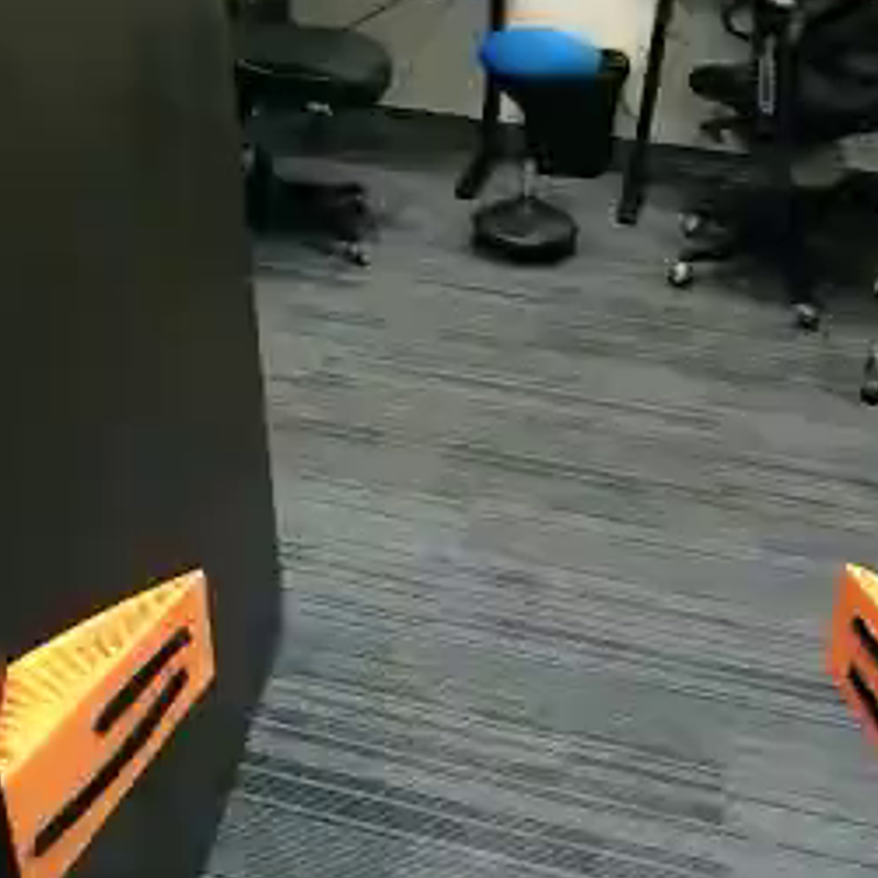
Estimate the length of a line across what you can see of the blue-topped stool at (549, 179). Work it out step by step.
True size ≈ 62.3 cm
Endpoints: (546, 262), (555, 31)
Size in pixels = sqrt((555 - 546)^2 + (262 - 31)^2) = 231 px
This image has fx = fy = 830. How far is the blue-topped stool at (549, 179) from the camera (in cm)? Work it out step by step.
Depth = focal length * true size / size in pixels = 830 * 62.3 / 231 = 223.8 cm
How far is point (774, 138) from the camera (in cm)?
218.4
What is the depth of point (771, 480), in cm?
168.3
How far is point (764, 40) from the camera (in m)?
2.034
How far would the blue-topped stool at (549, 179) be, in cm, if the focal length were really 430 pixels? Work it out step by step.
Depth = focal length * true size / size in pixels = 430 * 62.3 / 231 = 116.0 cm
